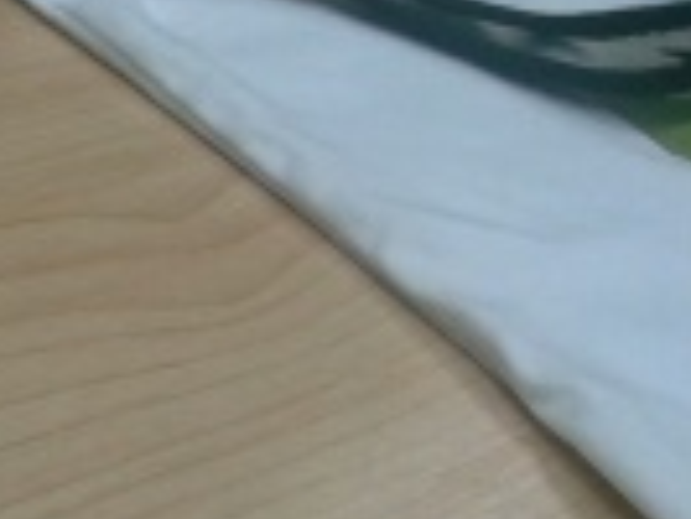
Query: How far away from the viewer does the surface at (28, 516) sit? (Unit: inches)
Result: around 5.9 in
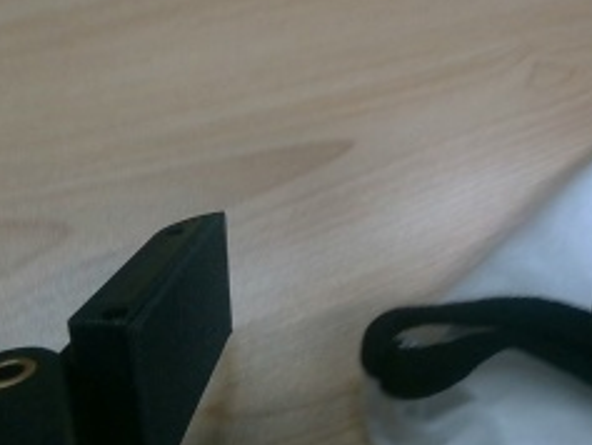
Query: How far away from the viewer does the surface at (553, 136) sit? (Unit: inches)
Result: around 6.1 in
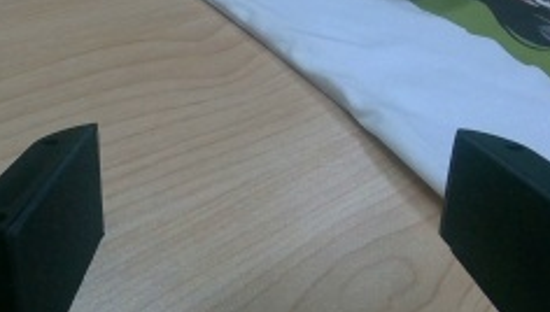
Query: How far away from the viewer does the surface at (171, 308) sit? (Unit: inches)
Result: around 5.0 in
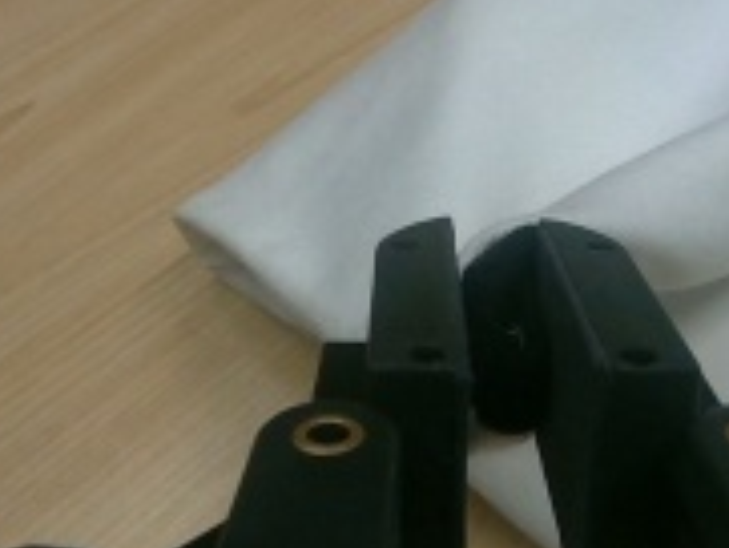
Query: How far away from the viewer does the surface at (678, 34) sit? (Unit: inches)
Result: around 6.8 in
